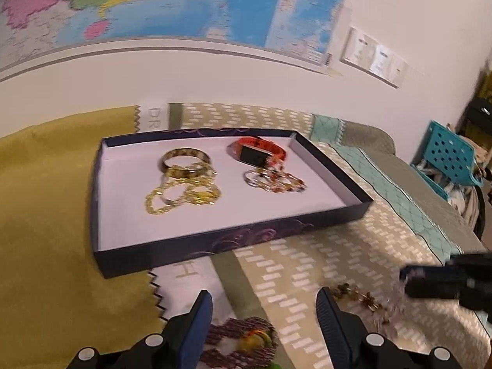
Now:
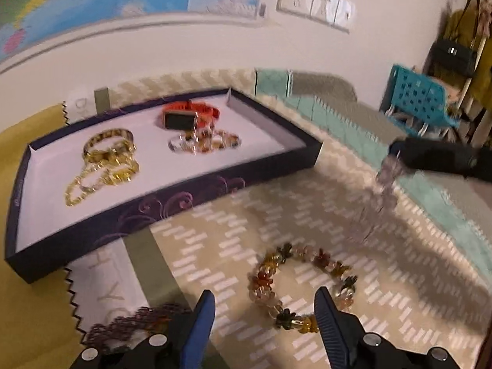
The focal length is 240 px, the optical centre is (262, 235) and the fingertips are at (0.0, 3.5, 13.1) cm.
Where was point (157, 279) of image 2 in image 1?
[242, 297]
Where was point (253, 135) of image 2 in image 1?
[315, 183]
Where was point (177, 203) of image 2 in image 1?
[261, 235]
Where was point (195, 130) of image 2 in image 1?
[266, 168]
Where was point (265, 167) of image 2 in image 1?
[328, 217]
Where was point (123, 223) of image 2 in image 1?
[214, 245]
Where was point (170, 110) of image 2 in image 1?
[244, 143]
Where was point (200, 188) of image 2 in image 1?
[281, 227]
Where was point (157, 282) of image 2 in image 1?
[242, 299]
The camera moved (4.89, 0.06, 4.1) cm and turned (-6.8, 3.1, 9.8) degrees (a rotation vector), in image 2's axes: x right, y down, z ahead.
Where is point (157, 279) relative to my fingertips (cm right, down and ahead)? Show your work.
Match in image 1: (242, 297)
Lens distortion: too large to triangulate
Depth by eye ≈ 14.0 cm
Right of the camera ≈ -6.7 cm
Down from the camera ≈ 2.8 cm
From the fingertips = (right, down, depth) − fingertips = (-6.7, 2.8, 14.0) − (0.0, 3.5, 13.1) = (-6.7, -0.7, 0.9) cm
Is that point where the fingertips would close? no
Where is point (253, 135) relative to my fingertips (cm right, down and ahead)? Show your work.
Match in image 1: (315, 183)
Lens distortion: small
With the camera's turn undone = (315, 183) rotated by (6.8, -3.1, -9.8) degrees = (291, 146)
Disparity in x = 291 − 253 = 38 px
Pixels from centre = 291 − 262 = 29 px
Depth = (focal length × move right − pixels from centre × move ahead) ÷ disparity = (240 × 4.89 − 29 × 4.1) ÷ 38 = (1173.6 − 118.9) ÷ 38 = 1054.7 ÷ 38 = 27.8 cm
Right of the camera ≈ -1.1 cm
Down from the camera ≈ -12.3 cm
From the fingertips = (right, down, depth) − fingertips = (-1.1, -12.3, 27.8) − (0.0, 3.5, 13.1) = (-1.1, -15.8, 14.7) cm
Is that point where the fingertips would close? no
